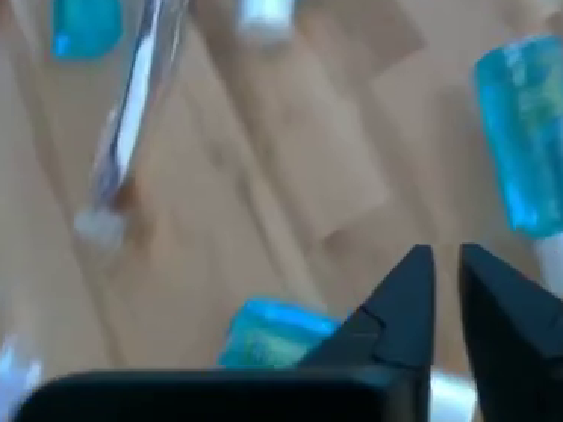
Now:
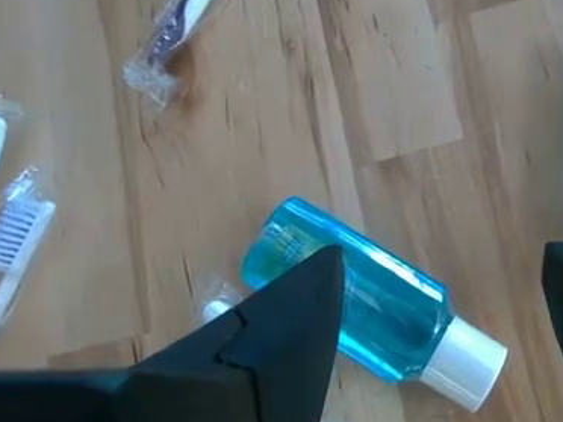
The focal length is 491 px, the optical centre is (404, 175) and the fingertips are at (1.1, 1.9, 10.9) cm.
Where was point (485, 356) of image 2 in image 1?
[461, 407]
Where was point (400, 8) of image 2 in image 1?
[307, 93]
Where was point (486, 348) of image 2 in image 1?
[459, 398]
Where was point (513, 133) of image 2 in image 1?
[435, 182]
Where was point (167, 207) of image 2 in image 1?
[142, 336]
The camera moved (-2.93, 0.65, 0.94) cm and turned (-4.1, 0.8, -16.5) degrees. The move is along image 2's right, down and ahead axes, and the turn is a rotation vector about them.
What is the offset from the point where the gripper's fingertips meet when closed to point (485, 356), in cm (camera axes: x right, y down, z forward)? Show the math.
Match in image 1: (461, 407)
Lens distortion: small
Without the rotation = (461, 407) rotated by (4.1, -0.8, 16.5) degrees = (391, 371)
Disparity in x = 391 − 485 = -94 px
Pixels from centre = 391 − 404 = -13 px
Depth = (focal length × move right − pixels from centre × move ahead) ÷ disparity = (491 × (-2.93) − (-13) × 0.94) ÷ (-94) = (-1438.63 − (-12.22)) ÷ (-94) = -1426.41 ÷ (-94) = 15.2 cm
Right of the camera = (x − centre x) × depth ÷ focal length = (485 − 404) × 15.2 ÷ 491 = 2.5 cm
Down from the camera = (y − centre y) × depth ÷ focal length = (356 − 175) × 15.2 ÷ 491 = 5.6 cm
Offset = (right, down, depth) − fingertips = (2.5, 5.6, 15.2) − (1.1, 1.9, 10.9) = (1.4, 3.7, 4.3) cm
Between the fingers? no
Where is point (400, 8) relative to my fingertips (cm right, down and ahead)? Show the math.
Match in image 1: (307, 93)
Lens distortion: small
Without the rotation = (307, 93) rotated by (4.1, -0.8, 16.5) degrees = (331, 31)
Disparity in x = 331 − 400 = -69 px
Pixels from centre = 331 − 404 = -73 px
Depth = (focal length × move right − pixels from centre × move ahead) ÷ disparity = (491 × (-2.93) − (-73) × 0.94) ÷ (-69) = (-1438.63 − (-68.62)) ÷ (-69) = -1370.01 ÷ (-69) = 19.9 cm
Right of the camera = (x − centre x) × depth ÷ focal length = (400 − 404) × 19.9 ÷ 491 = -0.2 cm
Down from the camera = (y − centre y) × depth ÷ focal length = (8 − 175) × 19.9 ÷ 491 = -6.8 cm
Offset = (right, down, depth) − fingertips = (-0.2, -6.8, 19.9) − (1.1, 1.9, 10.9) = (-1.3, -8.7, 9.0) cm
Between the fingers? no
